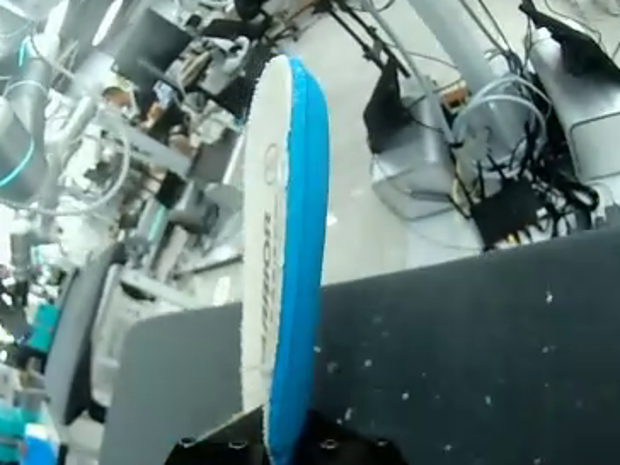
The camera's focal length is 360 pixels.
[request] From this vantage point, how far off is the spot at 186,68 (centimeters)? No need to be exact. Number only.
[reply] 214
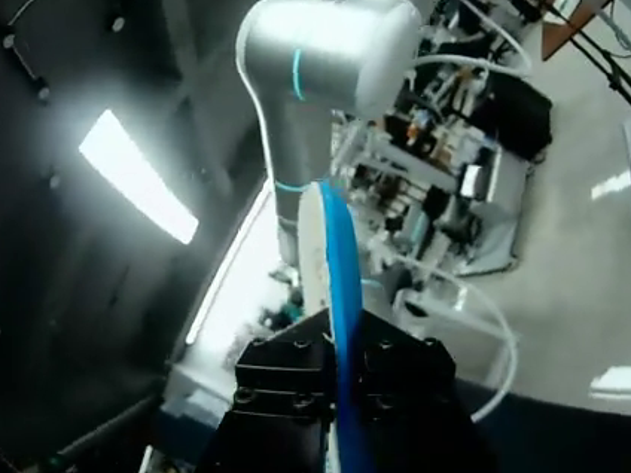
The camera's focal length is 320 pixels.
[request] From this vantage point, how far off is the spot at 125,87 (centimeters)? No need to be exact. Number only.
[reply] 219
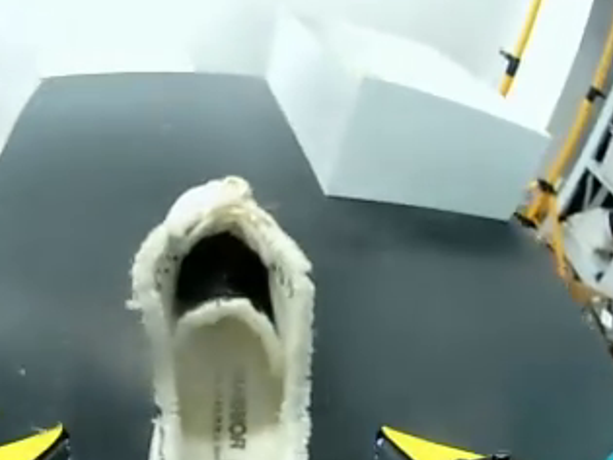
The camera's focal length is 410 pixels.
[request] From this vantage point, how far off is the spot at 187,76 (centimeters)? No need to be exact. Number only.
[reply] 66
